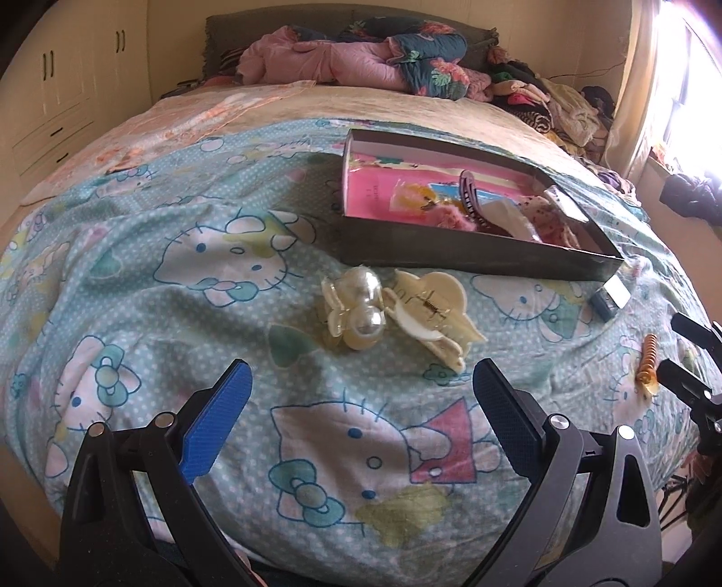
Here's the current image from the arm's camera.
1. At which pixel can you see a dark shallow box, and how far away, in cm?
(x=474, y=255), 19.1 cm
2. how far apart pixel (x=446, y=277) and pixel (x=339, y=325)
approx. 6.3 cm
